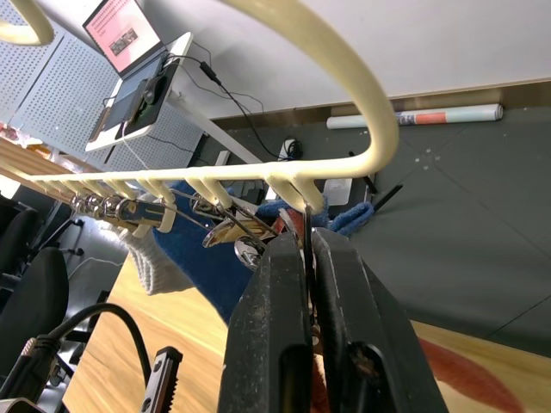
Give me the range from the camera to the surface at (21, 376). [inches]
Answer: From the viewpoint of this photo, the surface at (21, 376) is 6.0 inches away.
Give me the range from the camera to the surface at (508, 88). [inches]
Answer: From the viewpoint of this photo, the surface at (508, 88) is 36.1 inches away.
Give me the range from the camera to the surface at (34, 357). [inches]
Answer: From the viewpoint of this photo, the surface at (34, 357) is 6.2 inches away.
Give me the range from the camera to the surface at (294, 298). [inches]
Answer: From the viewpoint of this photo, the surface at (294, 298) is 2.6 inches away.
